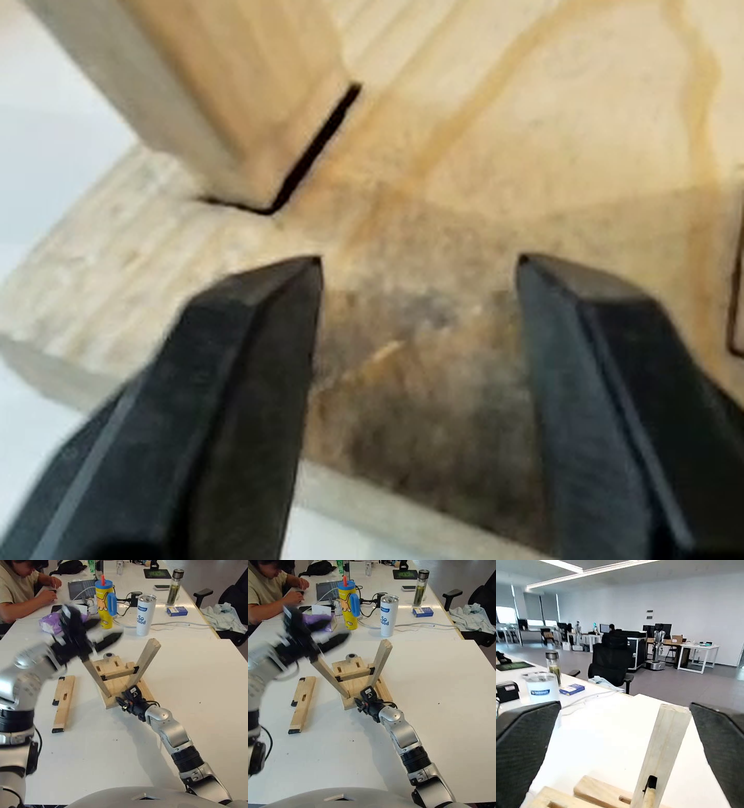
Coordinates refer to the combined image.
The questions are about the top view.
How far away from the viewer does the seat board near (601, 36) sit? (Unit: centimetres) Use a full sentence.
The seat board near (601, 36) lies at roughly 14.0 centimetres from the camera.
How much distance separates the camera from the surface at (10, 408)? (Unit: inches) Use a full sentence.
The camera is separated from the surface at (10, 408) by 5.4 inches.
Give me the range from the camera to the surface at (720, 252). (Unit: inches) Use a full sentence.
From the lens, the surface at (720, 252) is about 4.2 inches away.
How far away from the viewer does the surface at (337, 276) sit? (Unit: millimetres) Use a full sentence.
The z-distance from the camera to the surface at (337, 276) is 111 millimetres.
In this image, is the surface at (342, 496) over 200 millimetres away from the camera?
no
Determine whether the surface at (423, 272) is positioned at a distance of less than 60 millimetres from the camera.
no
